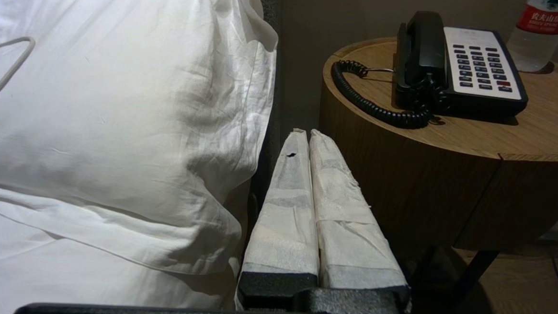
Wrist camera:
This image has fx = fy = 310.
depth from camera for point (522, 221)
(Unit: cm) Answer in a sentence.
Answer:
From the lens, point (522, 221) is about 38.9 cm away.
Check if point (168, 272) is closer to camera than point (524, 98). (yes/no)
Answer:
yes
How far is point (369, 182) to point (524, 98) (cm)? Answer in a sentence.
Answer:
Between point (369, 182) and point (524, 98), the distance is 21.5 cm.
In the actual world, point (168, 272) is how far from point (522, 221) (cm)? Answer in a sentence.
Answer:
The direct distance between point (168, 272) and point (522, 221) works out to 42.3 cm.
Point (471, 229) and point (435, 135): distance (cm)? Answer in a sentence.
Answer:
A straight line from point (471, 229) to point (435, 135) would be 13.5 cm long.
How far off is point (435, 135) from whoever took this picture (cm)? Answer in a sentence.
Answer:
Relative to the camera, point (435, 135) sits at a depth of 37.5 cm.
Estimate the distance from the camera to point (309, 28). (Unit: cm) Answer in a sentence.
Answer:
The camera's distance to point (309, 28) comes out to 72.4 cm.
